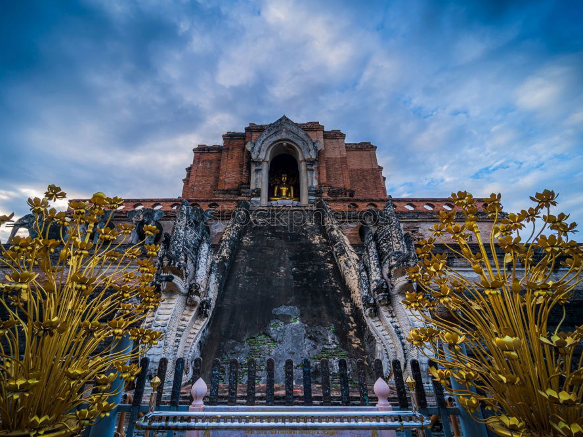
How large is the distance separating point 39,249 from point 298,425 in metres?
2.20

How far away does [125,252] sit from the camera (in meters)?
2.32

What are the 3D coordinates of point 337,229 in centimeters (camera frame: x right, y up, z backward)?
(130, -31, -826)

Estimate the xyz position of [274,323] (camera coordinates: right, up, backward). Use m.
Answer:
(-0.33, -1.94, -5.27)

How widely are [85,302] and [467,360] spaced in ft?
8.73

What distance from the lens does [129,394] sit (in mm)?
3084

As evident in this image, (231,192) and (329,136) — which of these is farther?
(329,136)

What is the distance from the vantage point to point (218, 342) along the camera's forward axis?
4.91 meters

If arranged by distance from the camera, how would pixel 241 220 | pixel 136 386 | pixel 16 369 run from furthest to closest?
pixel 241 220 → pixel 136 386 → pixel 16 369

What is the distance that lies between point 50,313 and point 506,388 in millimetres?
2792

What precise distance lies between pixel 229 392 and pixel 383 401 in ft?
4.65

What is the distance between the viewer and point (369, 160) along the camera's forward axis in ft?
54.9

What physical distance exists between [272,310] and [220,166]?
11498 mm

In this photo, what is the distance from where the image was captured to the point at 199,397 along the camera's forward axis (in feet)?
8.68

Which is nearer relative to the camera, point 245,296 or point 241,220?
point 245,296

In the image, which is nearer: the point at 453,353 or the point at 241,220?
the point at 453,353

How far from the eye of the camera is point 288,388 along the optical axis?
2.64 metres

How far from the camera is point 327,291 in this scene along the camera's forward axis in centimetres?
631

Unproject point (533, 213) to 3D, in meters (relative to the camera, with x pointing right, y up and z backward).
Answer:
(1.68, 0.04, -2.05)

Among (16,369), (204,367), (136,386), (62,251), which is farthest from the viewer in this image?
(204,367)

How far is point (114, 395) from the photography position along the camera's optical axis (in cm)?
229

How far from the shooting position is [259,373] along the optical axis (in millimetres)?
4287

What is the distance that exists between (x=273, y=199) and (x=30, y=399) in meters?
13.8
